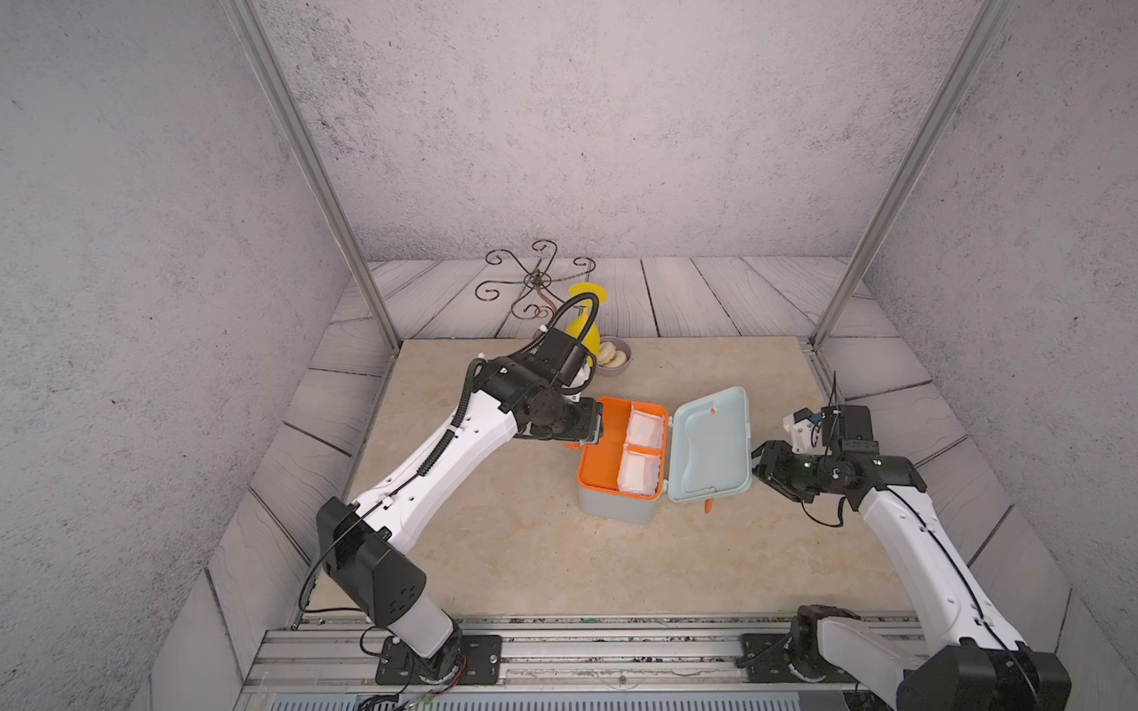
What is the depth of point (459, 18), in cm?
73.2
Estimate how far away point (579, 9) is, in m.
0.724
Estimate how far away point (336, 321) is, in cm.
99.7
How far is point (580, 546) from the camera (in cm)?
88.1
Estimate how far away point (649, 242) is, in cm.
104.9
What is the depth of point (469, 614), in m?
0.806
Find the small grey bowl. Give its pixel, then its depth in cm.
(621, 345), 114.1 cm
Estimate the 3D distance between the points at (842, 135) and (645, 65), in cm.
41.2
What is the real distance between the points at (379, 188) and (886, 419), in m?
1.209
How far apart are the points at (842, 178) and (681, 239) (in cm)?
34.3
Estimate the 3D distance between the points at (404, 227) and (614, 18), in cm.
59.3
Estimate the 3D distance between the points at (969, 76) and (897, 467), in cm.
71.4
